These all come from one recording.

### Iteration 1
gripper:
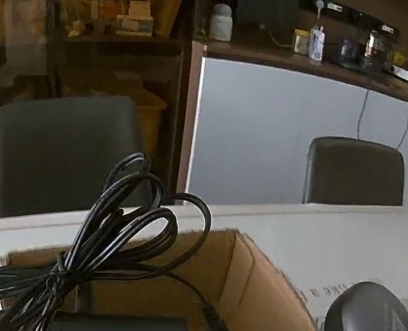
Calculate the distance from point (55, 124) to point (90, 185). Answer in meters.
Best guess: 0.181 m.

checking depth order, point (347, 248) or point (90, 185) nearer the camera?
Point (347, 248), by the look of it.

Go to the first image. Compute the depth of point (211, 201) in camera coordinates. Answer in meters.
Somewhere near 1.261 m.


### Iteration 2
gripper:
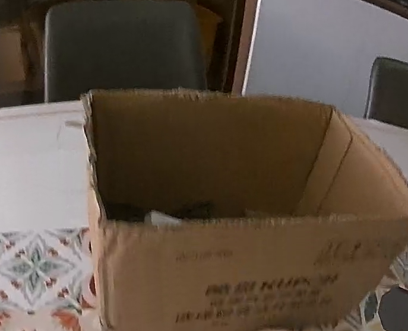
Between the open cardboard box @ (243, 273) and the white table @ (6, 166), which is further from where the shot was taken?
The white table, I'd say.


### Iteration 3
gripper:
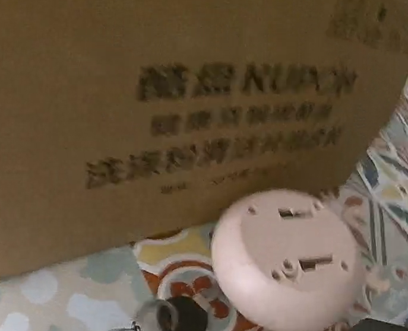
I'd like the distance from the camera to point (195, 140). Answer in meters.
I'd estimate 0.137 m.

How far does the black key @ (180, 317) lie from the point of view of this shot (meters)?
I'd estimate 0.143 m.

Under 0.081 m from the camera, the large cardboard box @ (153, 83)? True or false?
False.

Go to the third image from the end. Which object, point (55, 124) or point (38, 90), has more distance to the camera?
The farther one is point (38, 90).

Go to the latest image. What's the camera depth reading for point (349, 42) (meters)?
Close to 0.138 m.

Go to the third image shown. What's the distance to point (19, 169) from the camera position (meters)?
It's about 0.104 m away.

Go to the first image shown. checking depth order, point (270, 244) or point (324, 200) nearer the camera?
Should be point (270, 244).

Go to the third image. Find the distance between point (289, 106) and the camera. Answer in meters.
Estimated at 0.149 m.

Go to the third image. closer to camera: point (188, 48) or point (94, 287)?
Point (188, 48) is closest.

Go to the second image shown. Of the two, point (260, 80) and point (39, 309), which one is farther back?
Point (260, 80) is further away.

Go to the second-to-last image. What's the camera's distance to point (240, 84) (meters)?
Roughly 1.184 m from the viewpoint.

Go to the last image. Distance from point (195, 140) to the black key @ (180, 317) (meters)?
Straight line: 0.073 m.

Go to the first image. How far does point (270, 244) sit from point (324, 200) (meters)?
Somewhere around 0.260 m.

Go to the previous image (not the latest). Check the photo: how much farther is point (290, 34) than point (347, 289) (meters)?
Point (290, 34) is 0.801 m farther back.

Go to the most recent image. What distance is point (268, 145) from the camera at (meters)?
Close to 0.162 m.

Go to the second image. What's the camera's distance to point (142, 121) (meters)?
0.303 m, roughly.

